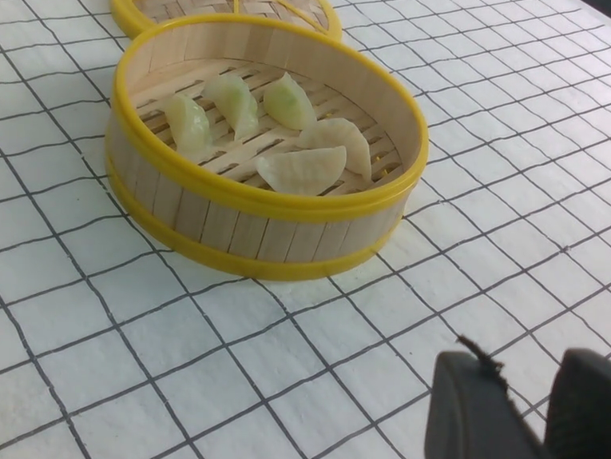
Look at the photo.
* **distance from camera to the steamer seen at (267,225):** 41.9 cm
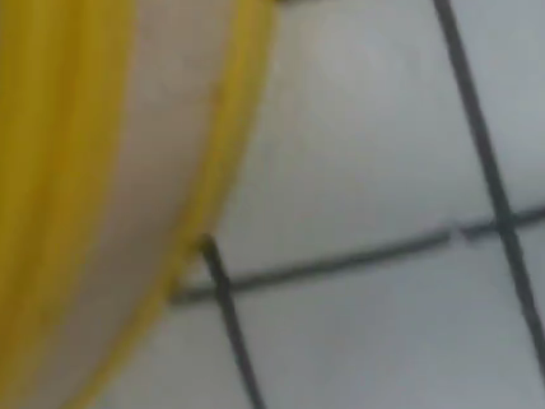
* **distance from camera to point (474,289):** 17.9 cm
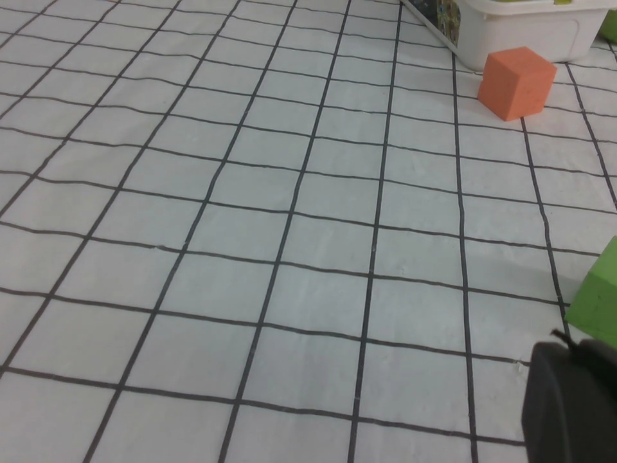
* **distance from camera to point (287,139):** 37.4 cm
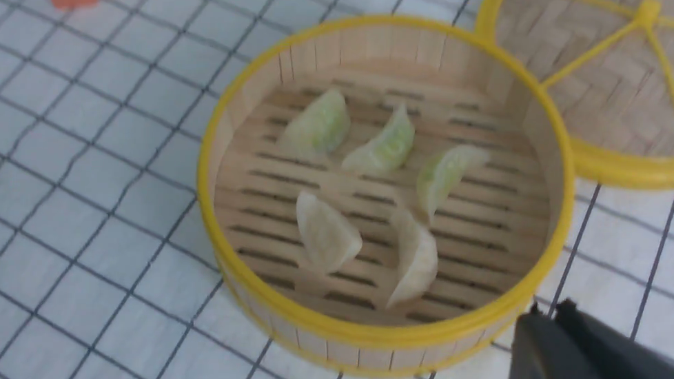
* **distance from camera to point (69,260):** 42.8 cm
